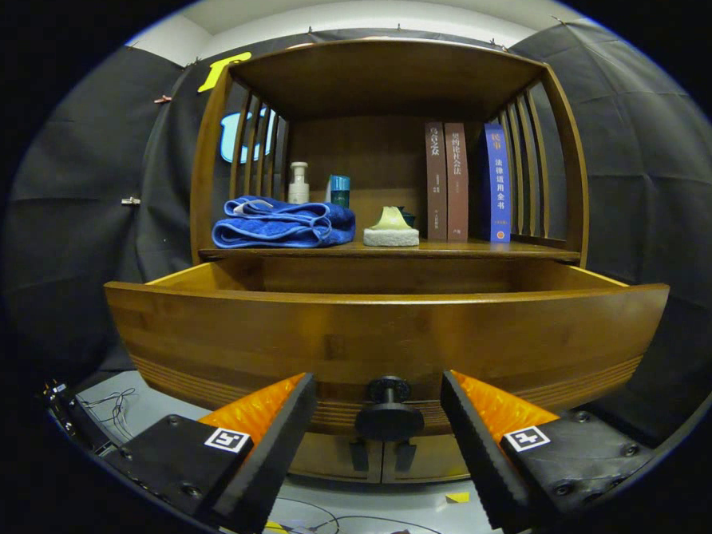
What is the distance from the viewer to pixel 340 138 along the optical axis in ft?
1.969

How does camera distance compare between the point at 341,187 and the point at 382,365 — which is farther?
the point at 341,187

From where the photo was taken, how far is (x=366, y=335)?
142mm

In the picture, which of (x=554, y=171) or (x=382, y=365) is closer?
(x=382, y=365)

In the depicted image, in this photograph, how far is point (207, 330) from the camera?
0.154 meters

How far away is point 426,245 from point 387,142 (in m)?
0.402

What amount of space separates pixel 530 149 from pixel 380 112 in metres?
0.385

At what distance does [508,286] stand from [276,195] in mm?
553

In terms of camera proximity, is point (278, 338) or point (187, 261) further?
point (187, 261)

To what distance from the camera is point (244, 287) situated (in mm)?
384

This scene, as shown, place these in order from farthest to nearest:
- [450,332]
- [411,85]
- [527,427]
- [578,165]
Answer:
[411,85] > [578,165] > [450,332] > [527,427]

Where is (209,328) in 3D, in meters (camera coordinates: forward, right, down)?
(0.153, -0.101, 0.046)

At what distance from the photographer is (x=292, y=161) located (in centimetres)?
62.7

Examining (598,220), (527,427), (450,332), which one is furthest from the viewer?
(598,220)

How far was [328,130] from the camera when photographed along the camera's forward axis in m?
0.600

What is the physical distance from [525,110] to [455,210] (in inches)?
12.16

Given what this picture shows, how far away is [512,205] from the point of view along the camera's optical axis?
17.85 inches

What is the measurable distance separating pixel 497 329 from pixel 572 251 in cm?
26.3

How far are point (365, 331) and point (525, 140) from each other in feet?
1.617

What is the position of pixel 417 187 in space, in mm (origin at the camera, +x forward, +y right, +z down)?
(598, 147, -222)

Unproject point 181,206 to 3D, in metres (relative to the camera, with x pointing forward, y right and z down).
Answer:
(0.970, -0.803, -0.319)

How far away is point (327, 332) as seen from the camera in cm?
14.4

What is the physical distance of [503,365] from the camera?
0.136 meters
